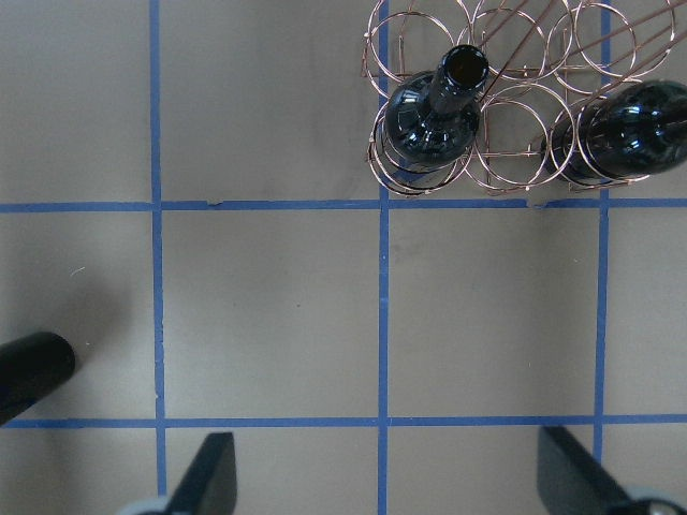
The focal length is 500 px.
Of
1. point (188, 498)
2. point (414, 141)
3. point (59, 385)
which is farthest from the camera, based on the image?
point (59, 385)

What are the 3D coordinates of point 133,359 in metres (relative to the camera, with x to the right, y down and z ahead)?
(-0.237, 0.116, 0.543)

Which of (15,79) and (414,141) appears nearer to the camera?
(414,141)

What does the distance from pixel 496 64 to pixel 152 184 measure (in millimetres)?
390

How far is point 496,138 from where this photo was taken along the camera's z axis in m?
0.532

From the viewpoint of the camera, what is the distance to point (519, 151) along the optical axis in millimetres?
530

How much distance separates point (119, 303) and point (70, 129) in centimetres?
19.3

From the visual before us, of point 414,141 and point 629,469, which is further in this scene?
point 629,469

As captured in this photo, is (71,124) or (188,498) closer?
(188,498)

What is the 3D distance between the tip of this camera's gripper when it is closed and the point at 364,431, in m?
0.412

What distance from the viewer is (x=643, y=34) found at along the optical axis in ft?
1.743

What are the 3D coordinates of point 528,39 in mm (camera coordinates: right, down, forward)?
(191, -230, 528)

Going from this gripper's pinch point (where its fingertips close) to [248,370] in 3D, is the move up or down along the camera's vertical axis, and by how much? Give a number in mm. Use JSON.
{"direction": "down", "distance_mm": 68}

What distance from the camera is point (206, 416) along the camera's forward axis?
1.792ft

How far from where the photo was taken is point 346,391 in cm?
54.6

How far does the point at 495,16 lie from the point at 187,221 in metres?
0.396

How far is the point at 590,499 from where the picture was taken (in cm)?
11.3

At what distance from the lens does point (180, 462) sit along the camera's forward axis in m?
0.549

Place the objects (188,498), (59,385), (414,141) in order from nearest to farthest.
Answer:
(188,498)
(414,141)
(59,385)

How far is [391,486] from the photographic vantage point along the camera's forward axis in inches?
21.71

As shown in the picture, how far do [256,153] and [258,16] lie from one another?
0.144m

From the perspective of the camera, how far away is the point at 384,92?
0.527 metres

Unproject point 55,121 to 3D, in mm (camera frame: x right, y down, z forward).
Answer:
(-315, -142, 528)

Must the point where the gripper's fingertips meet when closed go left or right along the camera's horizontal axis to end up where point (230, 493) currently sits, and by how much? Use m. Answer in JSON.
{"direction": "left", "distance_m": 0.044}

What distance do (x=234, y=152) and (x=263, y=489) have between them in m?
0.373

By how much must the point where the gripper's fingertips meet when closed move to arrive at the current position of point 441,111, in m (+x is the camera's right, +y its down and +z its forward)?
(0.050, -0.155, 0.170)

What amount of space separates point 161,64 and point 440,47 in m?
0.297
